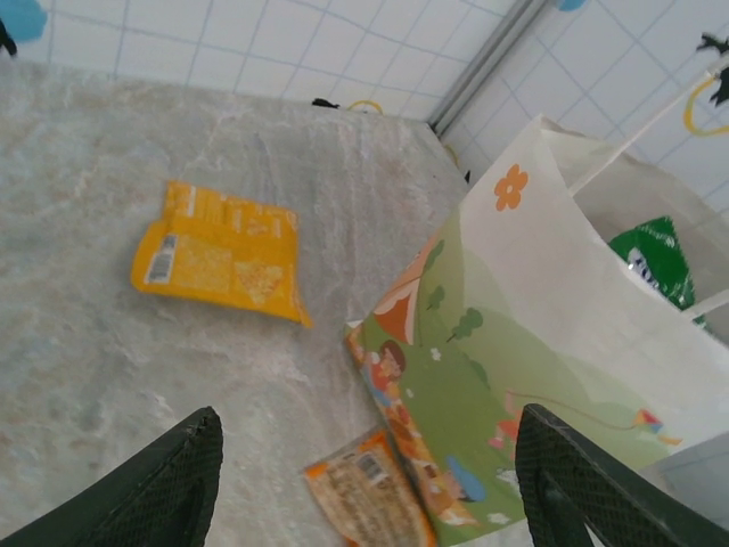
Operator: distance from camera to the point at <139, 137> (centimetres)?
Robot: 43.6 cm.
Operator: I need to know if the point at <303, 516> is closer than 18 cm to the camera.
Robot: Nope.
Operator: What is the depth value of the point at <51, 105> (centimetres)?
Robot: 40.5 cm.
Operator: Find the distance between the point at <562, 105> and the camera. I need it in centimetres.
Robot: 65.9 cm.
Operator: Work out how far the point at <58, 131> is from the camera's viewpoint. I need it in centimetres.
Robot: 39.3 cm.
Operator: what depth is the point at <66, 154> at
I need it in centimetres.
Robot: 38.4 cm.
